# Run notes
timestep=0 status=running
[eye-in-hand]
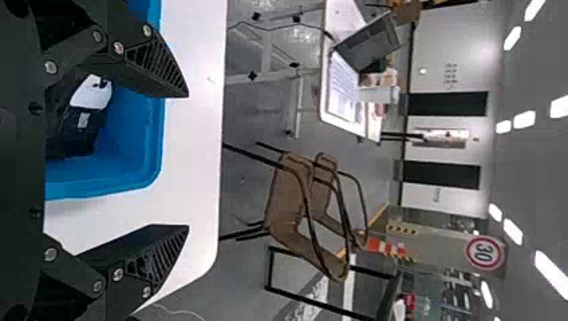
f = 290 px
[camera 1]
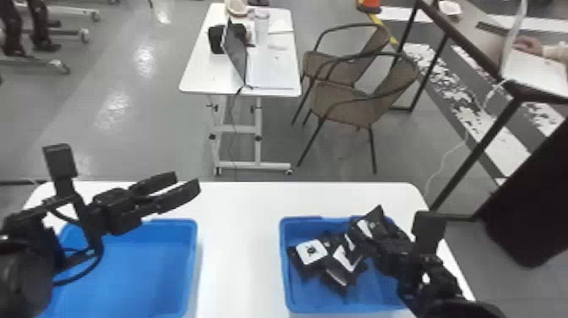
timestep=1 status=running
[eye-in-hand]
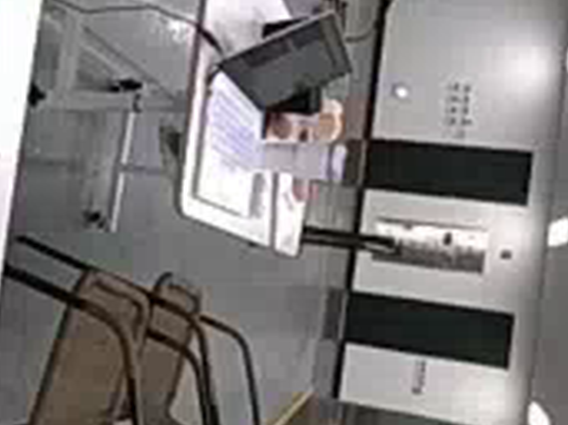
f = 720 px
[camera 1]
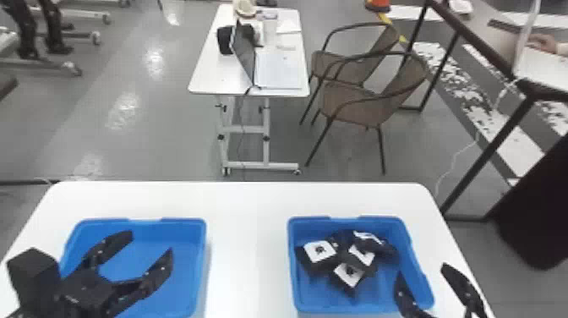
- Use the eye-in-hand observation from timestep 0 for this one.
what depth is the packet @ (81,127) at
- 0.9 feet.
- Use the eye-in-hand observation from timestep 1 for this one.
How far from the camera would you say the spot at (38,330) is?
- 7.1 feet.
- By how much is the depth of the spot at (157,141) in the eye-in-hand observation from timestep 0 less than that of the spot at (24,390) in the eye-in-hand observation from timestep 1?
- 6.0 feet.
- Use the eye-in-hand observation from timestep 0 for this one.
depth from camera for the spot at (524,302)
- 16.7 feet.
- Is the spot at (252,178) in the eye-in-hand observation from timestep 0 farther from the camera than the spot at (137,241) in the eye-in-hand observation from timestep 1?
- No.
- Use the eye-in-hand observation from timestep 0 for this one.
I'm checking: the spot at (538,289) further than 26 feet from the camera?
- No.
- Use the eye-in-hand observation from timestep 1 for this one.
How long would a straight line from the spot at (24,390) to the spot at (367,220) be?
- 23.5 feet.
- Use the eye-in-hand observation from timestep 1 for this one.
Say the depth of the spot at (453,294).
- 29.7 feet.
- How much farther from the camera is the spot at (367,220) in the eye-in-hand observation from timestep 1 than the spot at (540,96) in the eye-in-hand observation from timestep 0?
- 13.0 feet.
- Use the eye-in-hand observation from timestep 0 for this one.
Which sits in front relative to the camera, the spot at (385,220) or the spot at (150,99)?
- The spot at (150,99).
